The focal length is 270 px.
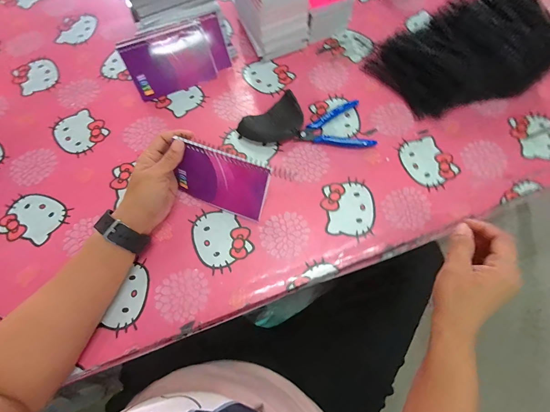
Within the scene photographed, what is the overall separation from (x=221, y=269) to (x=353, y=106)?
32.4cm

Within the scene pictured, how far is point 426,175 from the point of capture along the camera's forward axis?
1.290 ft

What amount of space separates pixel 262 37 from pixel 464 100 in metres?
0.330

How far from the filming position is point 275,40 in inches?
17.28

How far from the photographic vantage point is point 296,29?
0.435 m

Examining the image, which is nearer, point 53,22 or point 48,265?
point 48,265

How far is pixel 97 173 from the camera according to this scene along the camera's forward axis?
397 mm

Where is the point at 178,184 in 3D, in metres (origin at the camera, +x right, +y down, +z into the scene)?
(-0.136, -0.031, 0.380)

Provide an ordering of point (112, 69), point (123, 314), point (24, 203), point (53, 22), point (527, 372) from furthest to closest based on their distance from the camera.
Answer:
point (527, 372) > point (53, 22) > point (112, 69) > point (24, 203) > point (123, 314)

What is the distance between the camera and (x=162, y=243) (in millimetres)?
363

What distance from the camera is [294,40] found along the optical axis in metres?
0.457

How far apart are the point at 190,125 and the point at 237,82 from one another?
11.4 cm

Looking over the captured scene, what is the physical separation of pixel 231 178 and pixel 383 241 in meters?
0.218

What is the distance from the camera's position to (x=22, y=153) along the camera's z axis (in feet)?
1.357

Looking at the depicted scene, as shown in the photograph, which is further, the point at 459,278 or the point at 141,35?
the point at 141,35

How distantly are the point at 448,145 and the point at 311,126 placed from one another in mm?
210

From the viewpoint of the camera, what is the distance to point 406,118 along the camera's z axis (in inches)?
16.68

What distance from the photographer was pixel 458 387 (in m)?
0.247

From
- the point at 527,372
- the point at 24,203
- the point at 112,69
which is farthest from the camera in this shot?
the point at 527,372

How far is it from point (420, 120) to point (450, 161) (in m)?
0.079

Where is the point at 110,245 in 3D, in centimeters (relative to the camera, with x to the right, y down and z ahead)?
(-19.3, 4.6, 31.6)

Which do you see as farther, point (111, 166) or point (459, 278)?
point (111, 166)

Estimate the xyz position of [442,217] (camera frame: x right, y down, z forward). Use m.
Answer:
(0.230, 0.015, 0.370)
